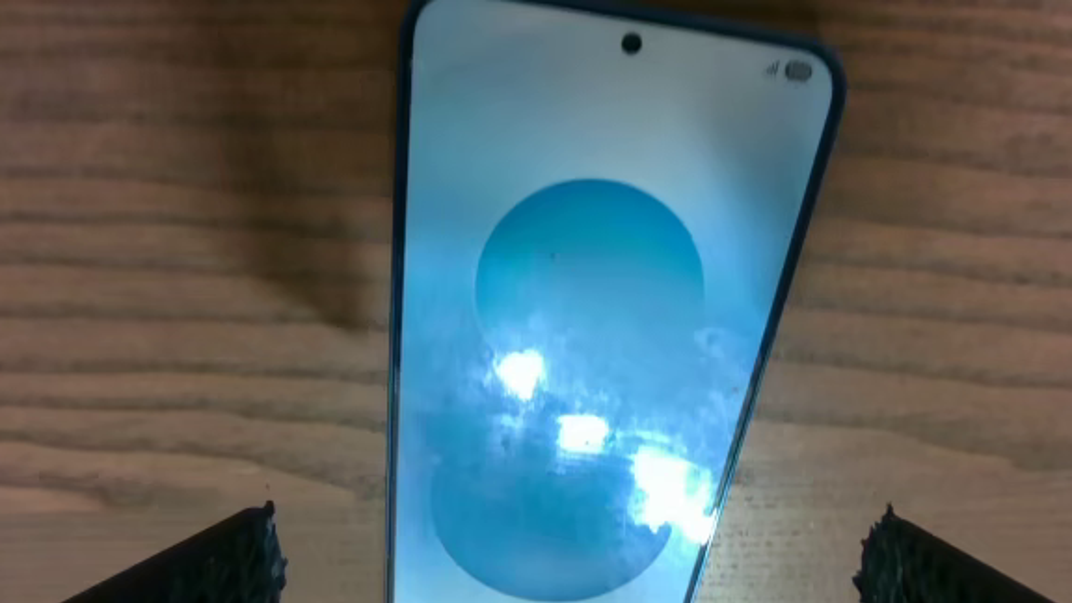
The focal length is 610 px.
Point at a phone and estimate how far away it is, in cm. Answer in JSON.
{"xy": [618, 131], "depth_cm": 10.4}
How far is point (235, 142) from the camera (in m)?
0.110
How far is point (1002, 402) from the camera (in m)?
0.139
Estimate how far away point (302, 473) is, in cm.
14.0
